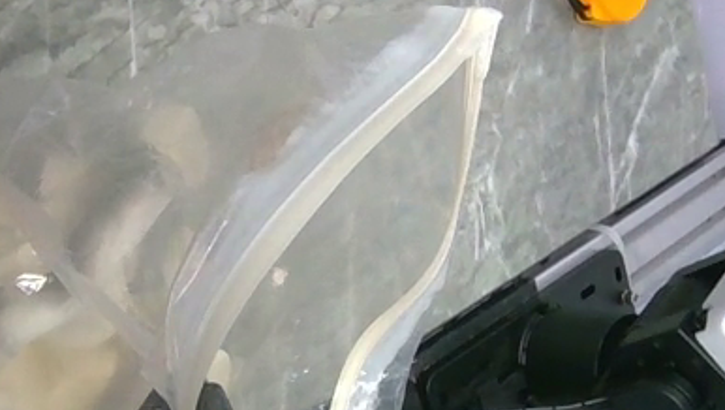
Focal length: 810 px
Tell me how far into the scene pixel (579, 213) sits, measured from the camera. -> 58.1 cm.
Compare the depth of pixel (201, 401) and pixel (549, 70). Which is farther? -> Pixel (549, 70).
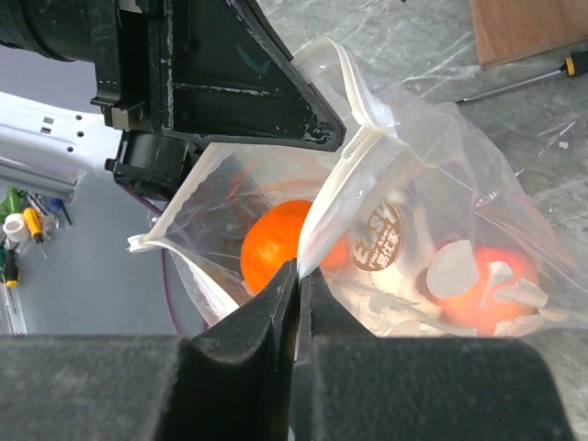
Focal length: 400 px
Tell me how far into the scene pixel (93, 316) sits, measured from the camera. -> 64.1 cm.
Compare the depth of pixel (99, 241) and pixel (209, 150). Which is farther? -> Pixel (99, 241).
